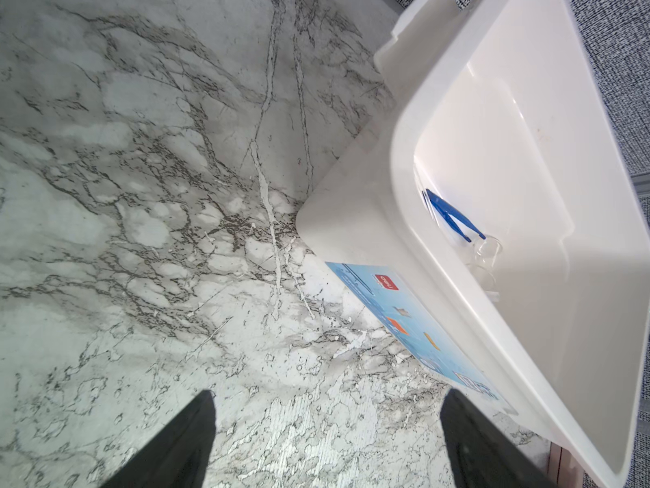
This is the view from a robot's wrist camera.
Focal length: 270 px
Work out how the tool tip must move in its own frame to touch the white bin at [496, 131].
right 6.9 in, up 2.6 in, forward 9.3 in

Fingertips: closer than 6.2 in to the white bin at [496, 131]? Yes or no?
no

